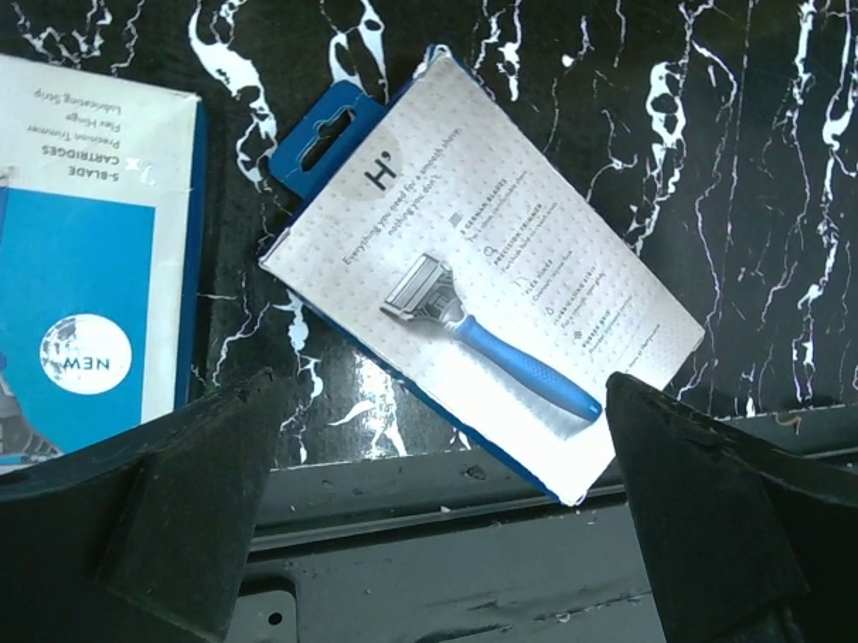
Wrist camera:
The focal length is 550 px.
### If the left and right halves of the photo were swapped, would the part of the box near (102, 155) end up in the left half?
no

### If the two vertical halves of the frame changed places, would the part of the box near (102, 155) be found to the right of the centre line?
yes

